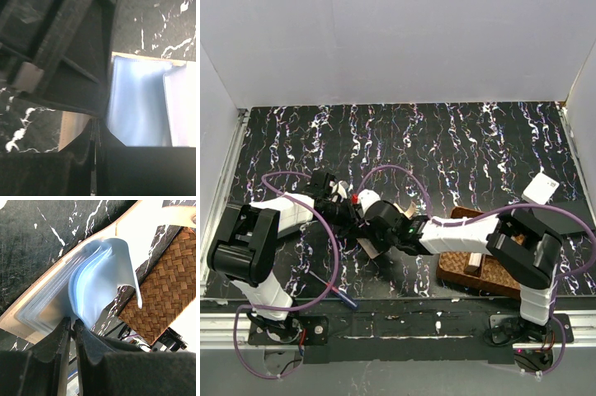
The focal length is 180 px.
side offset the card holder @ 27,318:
left: 3.0 centimetres
